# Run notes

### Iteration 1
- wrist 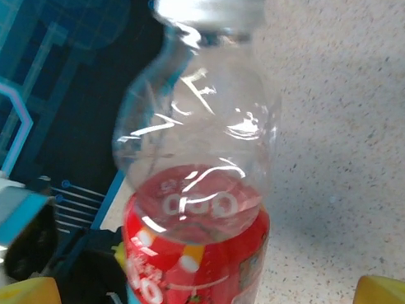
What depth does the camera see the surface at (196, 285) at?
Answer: 11.2 cm

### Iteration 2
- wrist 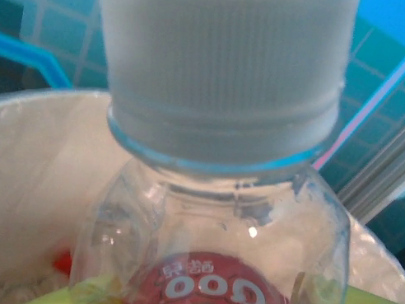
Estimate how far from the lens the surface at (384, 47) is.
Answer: 31.1 cm

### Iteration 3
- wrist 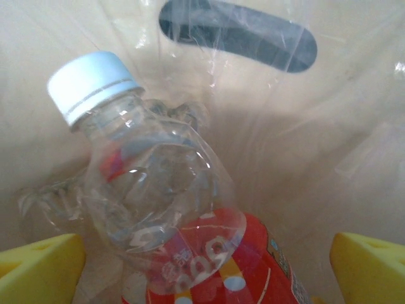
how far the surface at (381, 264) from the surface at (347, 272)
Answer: 1.9 cm
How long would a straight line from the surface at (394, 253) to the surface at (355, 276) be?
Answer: 1.5 cm
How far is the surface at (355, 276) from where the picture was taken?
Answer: 8.0 cm
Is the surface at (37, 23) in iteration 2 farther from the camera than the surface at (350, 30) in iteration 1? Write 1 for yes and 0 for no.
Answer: 0
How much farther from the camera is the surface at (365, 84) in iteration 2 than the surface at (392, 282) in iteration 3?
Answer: 26.7 cm
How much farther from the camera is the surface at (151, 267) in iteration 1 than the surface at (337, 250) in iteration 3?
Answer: 2.3 cm
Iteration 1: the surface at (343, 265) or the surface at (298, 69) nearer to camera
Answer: the surface at (343, 265)
